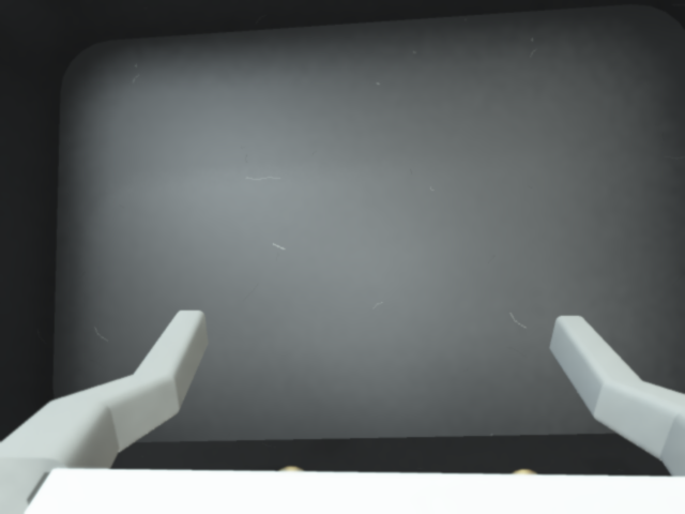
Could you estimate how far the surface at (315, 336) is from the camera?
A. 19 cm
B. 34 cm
A. 19 cm
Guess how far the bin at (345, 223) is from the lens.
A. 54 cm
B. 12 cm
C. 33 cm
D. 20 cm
D. 20 cm
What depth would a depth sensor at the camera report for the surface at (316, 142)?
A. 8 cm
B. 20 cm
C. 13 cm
B. 20 cm
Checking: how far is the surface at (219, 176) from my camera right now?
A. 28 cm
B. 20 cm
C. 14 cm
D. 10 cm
B. 20 cm
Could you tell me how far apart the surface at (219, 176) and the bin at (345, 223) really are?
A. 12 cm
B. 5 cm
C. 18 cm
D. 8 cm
B. 5 cm
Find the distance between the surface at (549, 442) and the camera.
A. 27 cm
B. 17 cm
B. 17 cm
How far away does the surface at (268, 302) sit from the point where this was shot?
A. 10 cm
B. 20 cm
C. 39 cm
B. 20 cm
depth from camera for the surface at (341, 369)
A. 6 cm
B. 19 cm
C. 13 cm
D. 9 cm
B. 19 cm
